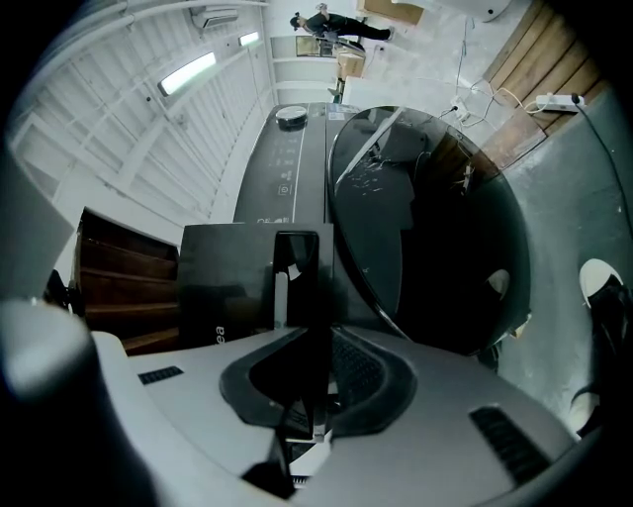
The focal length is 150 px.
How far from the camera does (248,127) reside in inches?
119.32

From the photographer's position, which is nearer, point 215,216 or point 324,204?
point 324,204

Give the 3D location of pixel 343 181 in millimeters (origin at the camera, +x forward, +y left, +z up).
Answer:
(173, -28, 88)

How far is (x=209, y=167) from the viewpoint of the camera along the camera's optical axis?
207.6cm

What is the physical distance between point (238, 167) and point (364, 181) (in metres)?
4.075

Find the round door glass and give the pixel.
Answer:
(425, 227)

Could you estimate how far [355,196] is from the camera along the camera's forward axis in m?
0.169

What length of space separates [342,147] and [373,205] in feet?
0.339

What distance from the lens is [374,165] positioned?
179 millimetres

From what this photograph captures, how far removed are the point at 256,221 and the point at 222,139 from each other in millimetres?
3512

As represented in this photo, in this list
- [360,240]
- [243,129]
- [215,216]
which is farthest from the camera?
[243,129]

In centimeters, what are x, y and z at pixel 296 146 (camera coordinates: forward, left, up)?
(22.8, 4.3, 18.8)

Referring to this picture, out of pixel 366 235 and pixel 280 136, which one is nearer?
pixel 366 235

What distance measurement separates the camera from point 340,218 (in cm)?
16.4

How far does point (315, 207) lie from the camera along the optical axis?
0.200m

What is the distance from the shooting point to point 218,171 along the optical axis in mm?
2352

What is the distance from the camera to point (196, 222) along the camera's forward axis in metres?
1.998

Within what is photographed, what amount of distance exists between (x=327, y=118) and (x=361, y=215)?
0.847 ft
